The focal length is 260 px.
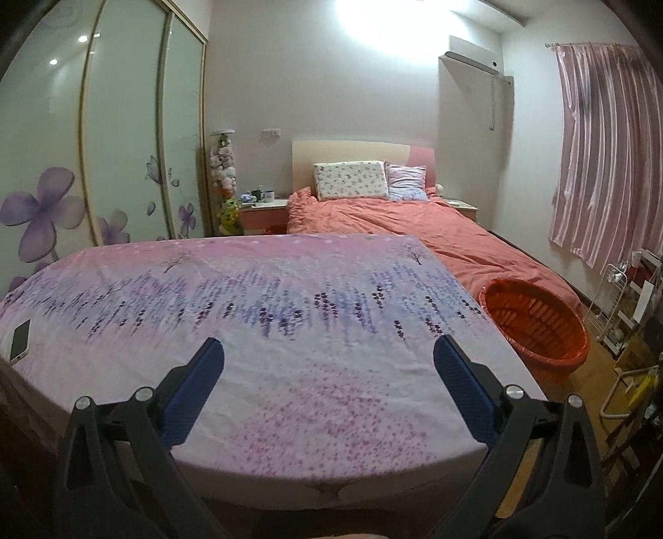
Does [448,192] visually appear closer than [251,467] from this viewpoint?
No

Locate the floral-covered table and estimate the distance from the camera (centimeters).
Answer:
[257,299], 40.9 centimeters

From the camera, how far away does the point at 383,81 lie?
204.1 centimetres

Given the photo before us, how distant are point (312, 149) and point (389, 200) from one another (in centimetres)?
87.9

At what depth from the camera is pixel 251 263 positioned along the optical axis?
0.522 m

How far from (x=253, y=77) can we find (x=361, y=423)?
8.947ft

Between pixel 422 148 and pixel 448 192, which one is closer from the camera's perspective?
pixel 422 148

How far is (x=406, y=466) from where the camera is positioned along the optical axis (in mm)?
172

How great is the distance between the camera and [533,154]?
2023 mm

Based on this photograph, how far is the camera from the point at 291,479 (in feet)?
0.536

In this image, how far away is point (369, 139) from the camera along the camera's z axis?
7.618ft

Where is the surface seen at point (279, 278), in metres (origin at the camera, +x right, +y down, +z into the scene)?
(-0.096, 0.014, 0.472)

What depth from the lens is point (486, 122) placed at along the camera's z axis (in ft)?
7.588

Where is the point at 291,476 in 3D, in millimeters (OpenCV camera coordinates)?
(-33, 177, 165)

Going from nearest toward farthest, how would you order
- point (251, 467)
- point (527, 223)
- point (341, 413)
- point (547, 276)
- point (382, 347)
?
point (251, 467) < point (341, 413) < point (382, 347) < point (547, 276) < point (527, 223)

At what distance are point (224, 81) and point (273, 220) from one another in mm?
1555

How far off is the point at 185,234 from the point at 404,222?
1.733m

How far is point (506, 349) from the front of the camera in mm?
294

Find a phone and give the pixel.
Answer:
(20, 339)
